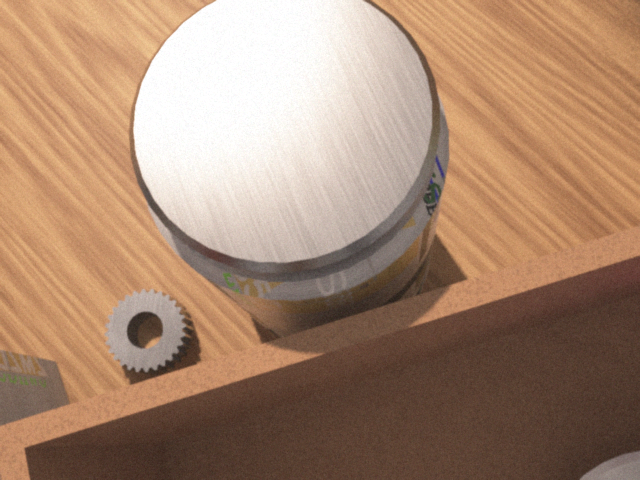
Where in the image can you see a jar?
(294,156)

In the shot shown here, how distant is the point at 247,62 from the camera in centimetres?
18.5

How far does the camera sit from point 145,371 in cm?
29.9

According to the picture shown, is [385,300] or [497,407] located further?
[497,407]

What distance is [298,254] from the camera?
172 mm

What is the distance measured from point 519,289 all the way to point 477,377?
11.8 cm

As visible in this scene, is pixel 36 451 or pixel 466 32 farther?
pixel 466 32

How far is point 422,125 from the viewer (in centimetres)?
17.6

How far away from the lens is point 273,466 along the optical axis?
29.5 centimetres

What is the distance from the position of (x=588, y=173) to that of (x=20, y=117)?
10.01 inches

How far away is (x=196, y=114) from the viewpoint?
7.20 inches

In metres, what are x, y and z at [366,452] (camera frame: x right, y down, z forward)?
(0.018, 0.083, 0.293)

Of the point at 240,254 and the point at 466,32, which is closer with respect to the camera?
the point at 240,254

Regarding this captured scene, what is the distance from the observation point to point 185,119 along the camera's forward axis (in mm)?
183

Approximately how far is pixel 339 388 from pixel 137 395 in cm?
12.5

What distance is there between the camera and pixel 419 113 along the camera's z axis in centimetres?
17.7

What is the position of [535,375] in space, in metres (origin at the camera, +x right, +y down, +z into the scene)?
(0.084, 0.053, 0.294)

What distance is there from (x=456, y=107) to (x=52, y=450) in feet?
0.703
